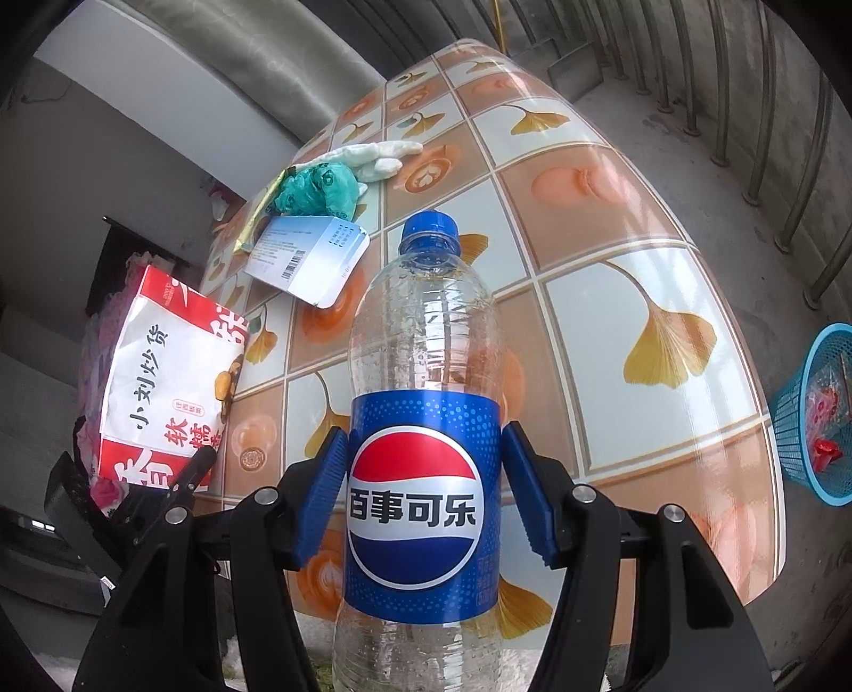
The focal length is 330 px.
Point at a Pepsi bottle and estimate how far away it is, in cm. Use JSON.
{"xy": [421, 563], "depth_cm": 7.7}
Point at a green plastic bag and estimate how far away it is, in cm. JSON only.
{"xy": [324, 188], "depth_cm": 24.2}
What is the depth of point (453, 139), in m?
0.246
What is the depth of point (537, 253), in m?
0.162
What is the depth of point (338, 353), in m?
0.224
